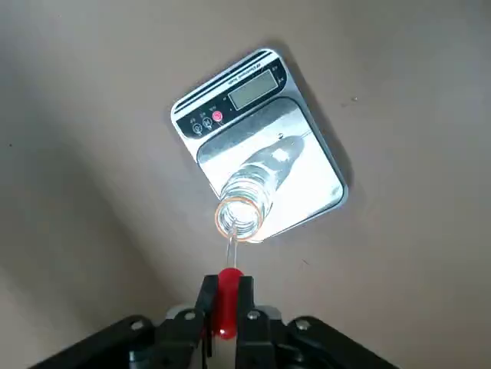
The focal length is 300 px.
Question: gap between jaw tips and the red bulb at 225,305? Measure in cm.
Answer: 2.6 cm

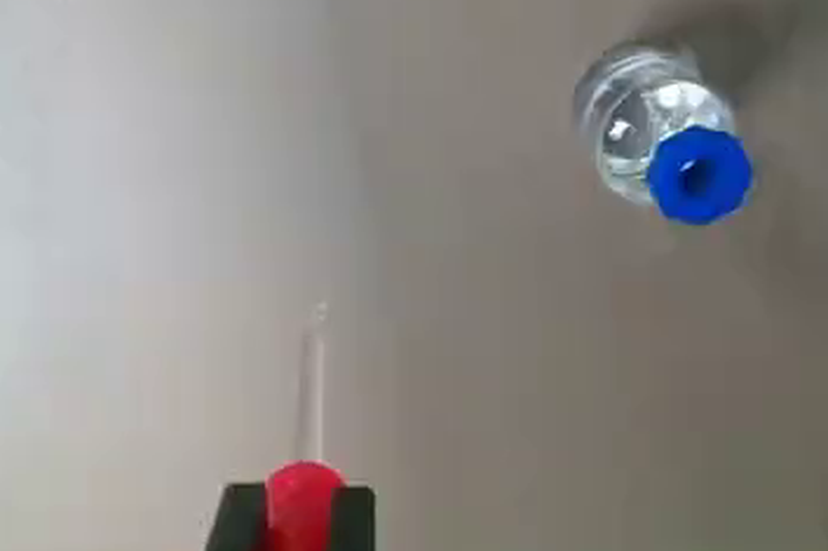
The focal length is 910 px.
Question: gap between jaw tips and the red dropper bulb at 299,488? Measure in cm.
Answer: 1.3 cm

